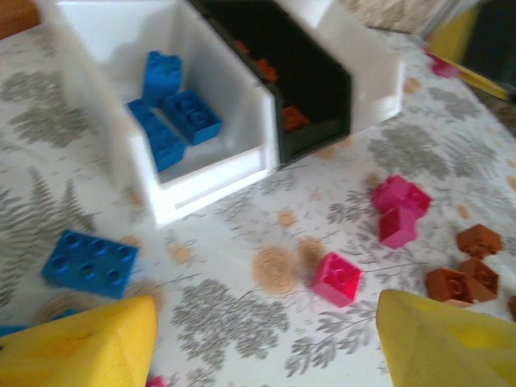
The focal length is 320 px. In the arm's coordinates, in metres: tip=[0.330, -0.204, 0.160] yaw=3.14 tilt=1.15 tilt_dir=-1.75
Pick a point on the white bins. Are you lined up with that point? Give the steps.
White bins: pixel (201, 173)
Going straight down, the gripper lands at: (186, 377)
Offset right in the image ≈ -0.014 m (measured in the arm's xy plane; from this camera angle, the point appears right of the landing spot)
Offset up in the image ≈ 0.123 m
Image right, in the arm's axes = (cos(yaw), sin(yaw)) = (cos(3.14), sin(3.14)) = (-1.000, 0.002)
Image up, in the arm's axes = (-sin(yaw), cos(yaw)) = (-0.002, -1.000)
Move = offset right × image right + offset up × image up = -0.014 × (-1.000, 0.002) + 0.123 × (-0.002, -1.000) = (0.014, -0.123) m
Target = tip + move = (0.330, -0.204) + (0.014, -0.123) = (0.344, -0.327) m
Distance to move = √(0.014² + (-0.123)²) = 0.124 m
Lined up (within 0.02 m)? 0.124 ≥ 0.02, so no
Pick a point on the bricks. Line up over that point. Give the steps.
Bricks: pixel (89, 262)
Going straight down, the gripper lands at: (186, 377)
Offset right in the image ≈ -0.072 m
Offset up in the image ≈ 0.055 m
Image right, in the arm's axes = (cos(yaw), sin(yaw)) = (cos(3.14), sin(3.14)) = (-1.000, 0.002)
Image up, in the arm's axes = (-sin(yaw), cos(yaw)) = (-0.002, -1.000)
Move = offset right × image right + offset up × image up = -0.072 × (-1.000, 0.002) + 0.055 × (-0.002, -1.000) = (0.072, -0.055) m
Target = tip + move = (0.330, -0.204) + (0.072, -0.055) = (0.402, -0.259) m
Distance to move = √(0.072² + (-0.055)²) = 0.091 m
Lined up before the move (within 0.02 m)? 0.091 ≥ 0.02, so no
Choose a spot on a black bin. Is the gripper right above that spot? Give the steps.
Black bin: pixel (316, 81)
Going straight down, the gripper lands at: (186, 377)
Offset right in the image ≈ 0.094 m
Offset up in the image ≈ 0.283 m
Image right, in the arm's axes = (cos(yaw), sin(yaw)) = (cos(3.14), sin(3.14)) = (-1.000, 0.002)
Image up, in the arm's axes = (-sin(yaw), cos(yaw)) = (-0.002, -1.000)
Move = offset right × image right + offset up × image up = 0.094 × (-1.000, 0.002) + 0.283 × (-0.002, -1.000) = (-0.095, -0.283) m
Target = tip + move = (0.330, -0.204) + (-0.095, -0.283) = (0.235, -0.487) m
Distance to move = √((-0.095)² + (-0.283)²) = 0.299 m
Lined up (within 0.02 m)? 0.299 ≥ 0.02, so no
